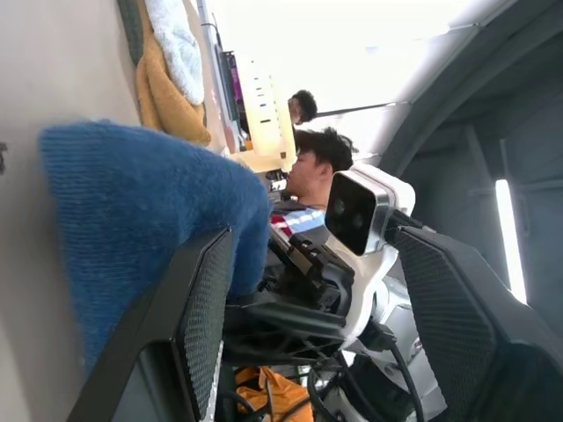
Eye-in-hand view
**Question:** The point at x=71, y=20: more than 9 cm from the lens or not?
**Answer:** Yes

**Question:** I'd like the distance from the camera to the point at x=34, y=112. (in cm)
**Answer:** 10

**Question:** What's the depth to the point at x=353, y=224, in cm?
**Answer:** 19

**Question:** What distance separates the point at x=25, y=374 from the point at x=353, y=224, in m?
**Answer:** 0.15

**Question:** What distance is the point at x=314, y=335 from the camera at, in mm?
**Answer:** 157

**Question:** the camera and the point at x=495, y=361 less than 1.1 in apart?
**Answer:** No

